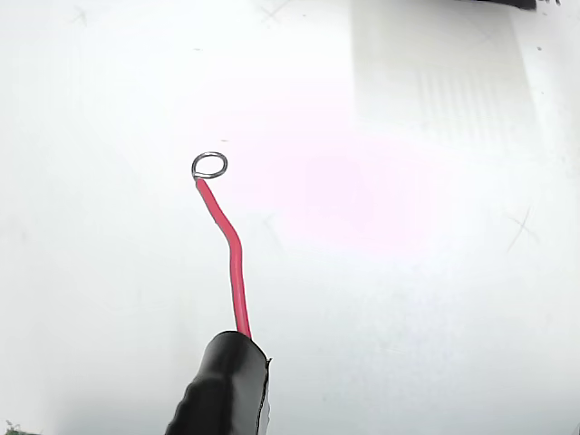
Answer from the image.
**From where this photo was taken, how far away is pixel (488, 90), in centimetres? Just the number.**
28.9

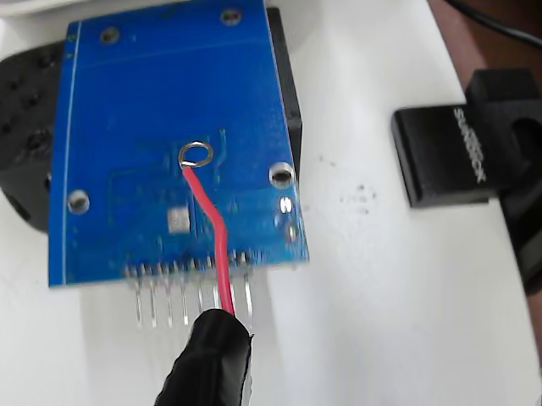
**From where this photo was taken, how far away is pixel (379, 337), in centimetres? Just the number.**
24.2

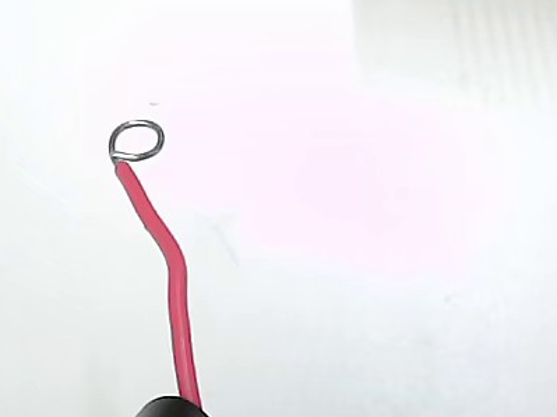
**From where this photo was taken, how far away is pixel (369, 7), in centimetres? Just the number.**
29.2

